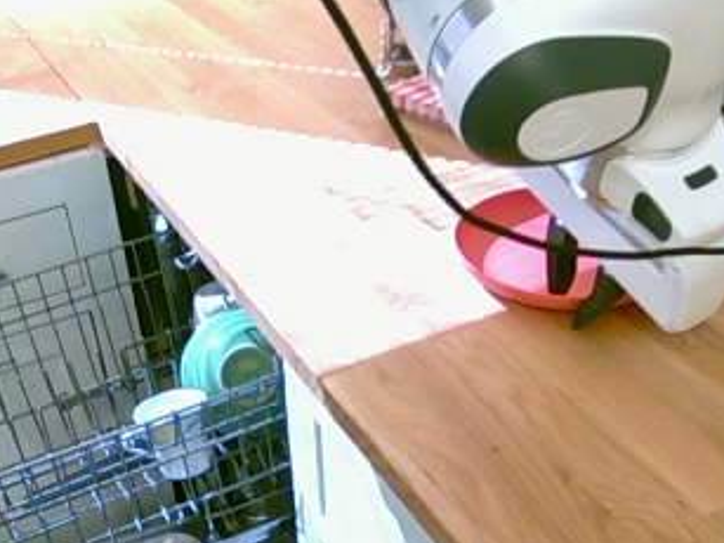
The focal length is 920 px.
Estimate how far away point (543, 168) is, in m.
0.668
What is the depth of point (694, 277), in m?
0.564
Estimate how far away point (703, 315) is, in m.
0.600
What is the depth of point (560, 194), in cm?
66.3
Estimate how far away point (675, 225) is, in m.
0.541
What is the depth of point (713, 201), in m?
0.542
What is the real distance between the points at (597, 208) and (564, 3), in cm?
19.9
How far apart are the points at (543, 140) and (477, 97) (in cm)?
4.4
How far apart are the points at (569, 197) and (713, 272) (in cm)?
12.3
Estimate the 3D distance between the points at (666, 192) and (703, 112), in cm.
4.7
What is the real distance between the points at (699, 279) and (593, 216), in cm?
9.7
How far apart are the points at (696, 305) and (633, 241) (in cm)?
5.9
